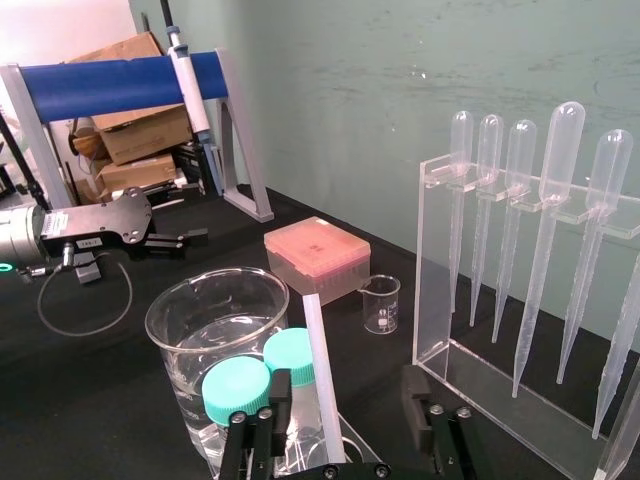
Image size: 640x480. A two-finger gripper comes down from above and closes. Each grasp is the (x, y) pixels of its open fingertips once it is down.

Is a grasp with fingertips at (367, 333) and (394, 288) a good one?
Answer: Yes

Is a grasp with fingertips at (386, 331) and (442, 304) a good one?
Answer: No

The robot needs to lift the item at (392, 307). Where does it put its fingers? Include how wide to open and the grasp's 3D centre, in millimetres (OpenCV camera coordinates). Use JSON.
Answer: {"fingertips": [[351, 309], [410, 308]], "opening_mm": 61, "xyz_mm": [59, 65, 410]}

